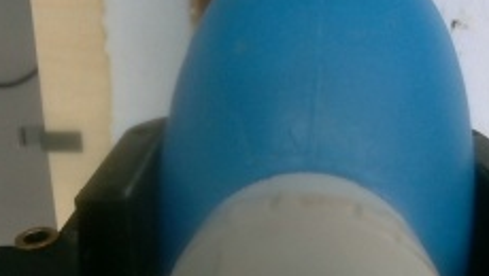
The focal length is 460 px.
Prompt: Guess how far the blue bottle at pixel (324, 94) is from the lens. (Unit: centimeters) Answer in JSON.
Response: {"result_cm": 7.4}

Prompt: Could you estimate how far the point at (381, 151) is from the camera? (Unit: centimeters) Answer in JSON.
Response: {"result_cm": 7.2}

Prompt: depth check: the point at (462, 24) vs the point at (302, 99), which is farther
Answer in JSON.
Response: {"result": "point at (462, 24)"}

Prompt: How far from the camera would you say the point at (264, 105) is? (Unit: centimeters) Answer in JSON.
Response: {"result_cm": 7.5}

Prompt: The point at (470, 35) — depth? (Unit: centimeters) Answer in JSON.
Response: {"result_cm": 37.8}

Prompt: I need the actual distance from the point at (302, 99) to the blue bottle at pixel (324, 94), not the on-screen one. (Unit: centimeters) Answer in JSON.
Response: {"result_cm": 0.3}

